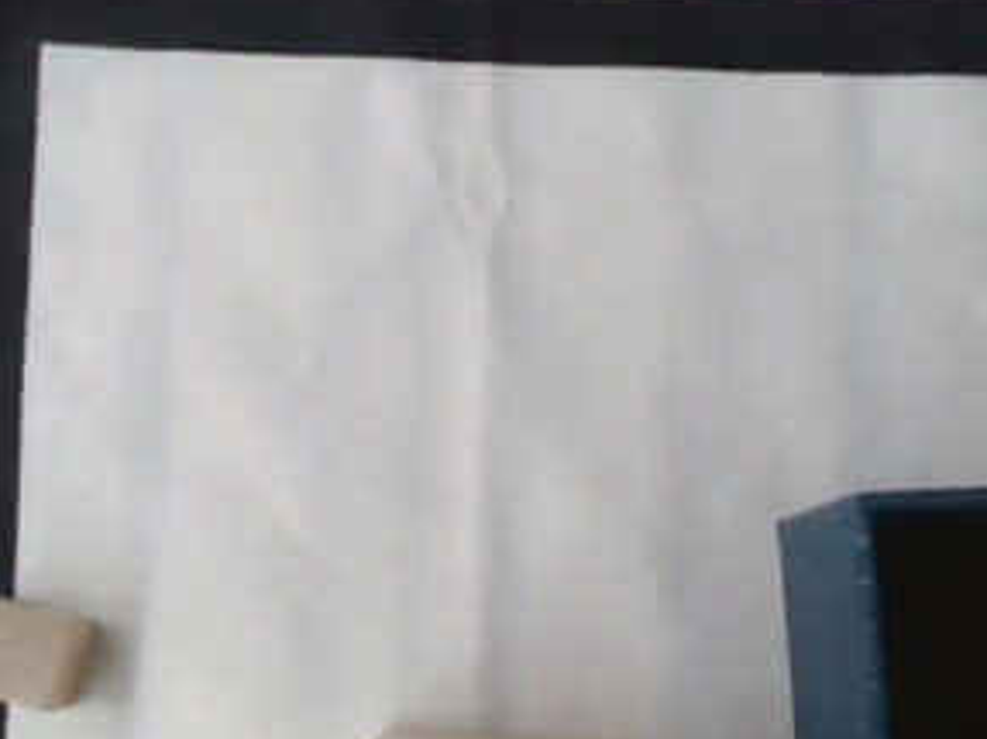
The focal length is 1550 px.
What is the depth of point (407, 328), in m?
0.348
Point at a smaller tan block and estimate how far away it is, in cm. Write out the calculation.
Location: (22, 654)
Edges: (13, 702), (37, 605)
Span in pixels = √((37 - 13)² + (702 - 605)²) = 100 px
Real span ≈ 2.0 cm
Distance = focal length × real span / span in pixels = 1550 × 2.0 / 100 = 31.0 cm
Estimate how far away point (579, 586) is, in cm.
34.5
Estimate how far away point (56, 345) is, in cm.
34.3
